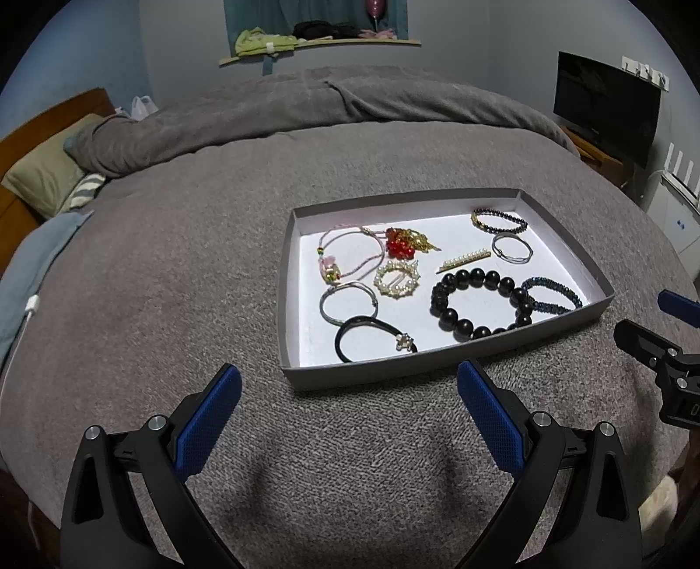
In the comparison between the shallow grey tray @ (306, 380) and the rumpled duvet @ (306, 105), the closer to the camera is the shallow grey tray.
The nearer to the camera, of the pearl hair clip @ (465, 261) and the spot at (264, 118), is the pearl hair clip @ (465, 261).
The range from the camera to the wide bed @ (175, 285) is 0.269 m.
